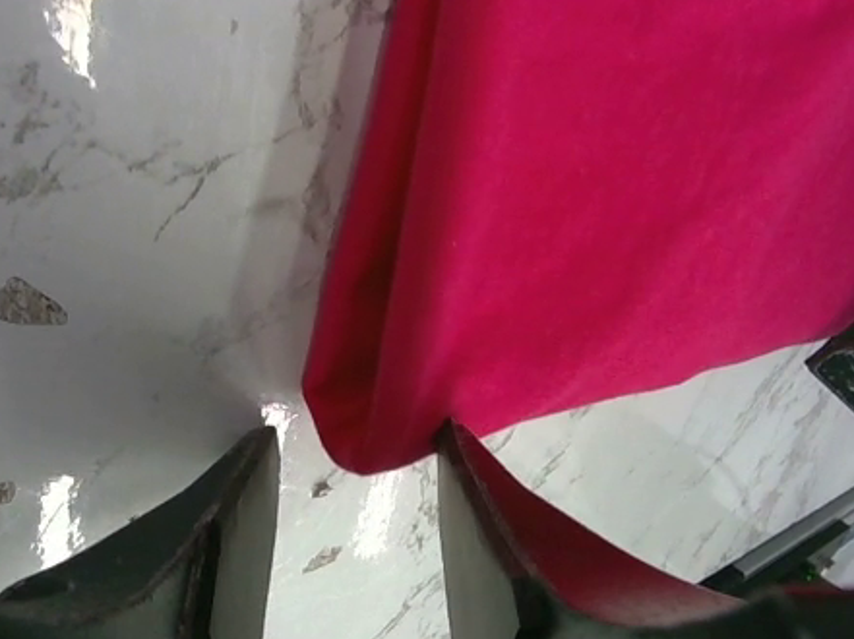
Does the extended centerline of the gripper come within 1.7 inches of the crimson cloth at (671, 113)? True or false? false
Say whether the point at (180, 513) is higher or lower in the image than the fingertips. lower
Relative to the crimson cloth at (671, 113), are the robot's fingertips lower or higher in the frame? lower
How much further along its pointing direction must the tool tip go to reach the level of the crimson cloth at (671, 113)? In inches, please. about 1.9 inches
